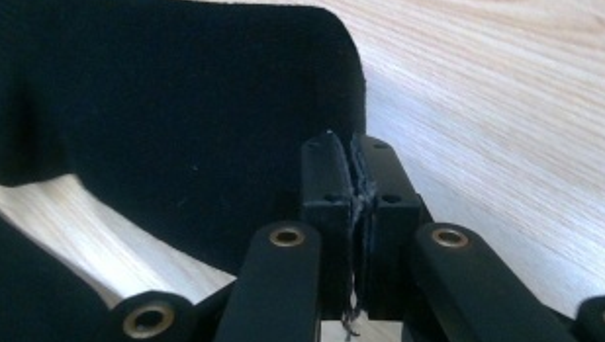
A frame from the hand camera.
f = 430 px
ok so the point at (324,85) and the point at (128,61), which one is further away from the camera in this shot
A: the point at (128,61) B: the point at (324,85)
A

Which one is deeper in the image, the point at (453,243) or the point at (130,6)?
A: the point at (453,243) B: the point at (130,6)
B

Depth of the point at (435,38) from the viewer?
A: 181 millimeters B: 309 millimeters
A

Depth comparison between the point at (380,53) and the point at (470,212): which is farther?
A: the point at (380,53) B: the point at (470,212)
A

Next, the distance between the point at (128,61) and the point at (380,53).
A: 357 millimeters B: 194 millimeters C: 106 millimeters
C

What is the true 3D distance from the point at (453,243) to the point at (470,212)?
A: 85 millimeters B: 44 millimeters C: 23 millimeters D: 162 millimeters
A

